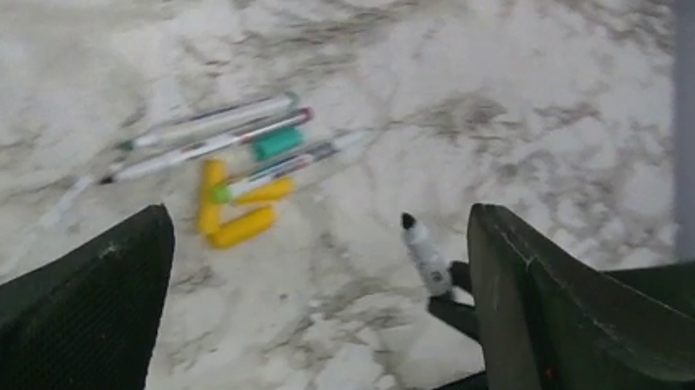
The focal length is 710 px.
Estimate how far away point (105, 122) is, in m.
0.366
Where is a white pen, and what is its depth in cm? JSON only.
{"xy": [210, 122], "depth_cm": 39.5}
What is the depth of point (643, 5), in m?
0.726
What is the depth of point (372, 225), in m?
0.487
